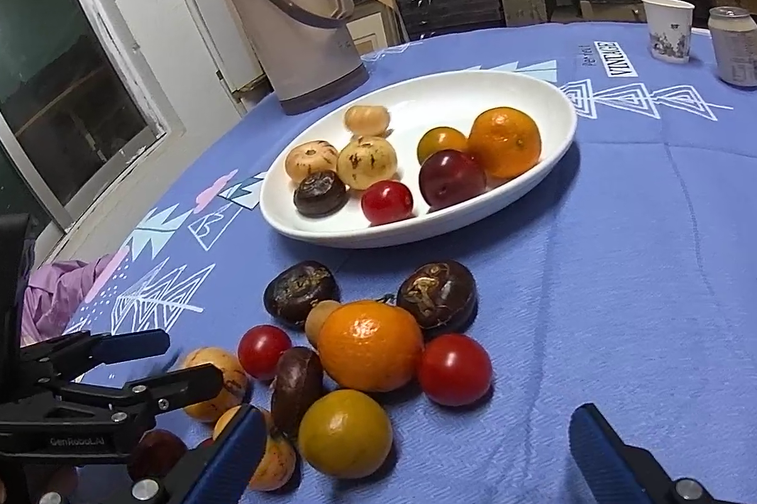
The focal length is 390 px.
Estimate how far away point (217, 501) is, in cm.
7.6
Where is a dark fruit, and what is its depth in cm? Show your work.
Pixel: (305, 284)
Opposite edges: (271, 315), (329, 270)
Size in the image = sqrt((329 - 271)^2 + (315 - 270)^2) = 73 px
Real size ≈ 4.4 cm
Depth = focal length * real size / size in the image = 390 * 4.4 / 73 = 23.5 cm
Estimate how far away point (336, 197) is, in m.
0.275
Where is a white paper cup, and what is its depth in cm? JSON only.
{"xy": [668, 18], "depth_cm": 29.3}
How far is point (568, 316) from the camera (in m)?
0.175
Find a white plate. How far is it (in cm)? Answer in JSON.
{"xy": [452, 97], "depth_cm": 34.7}
